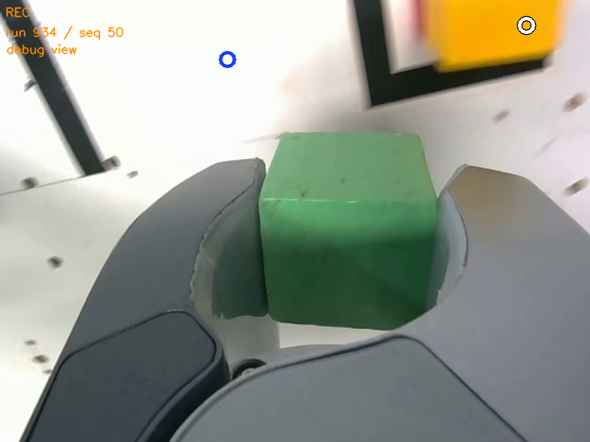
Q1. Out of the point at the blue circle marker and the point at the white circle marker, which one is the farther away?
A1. I think the point at the blue circle marker.

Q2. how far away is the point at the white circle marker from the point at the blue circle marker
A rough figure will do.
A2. That's roughly 15 centimeters.

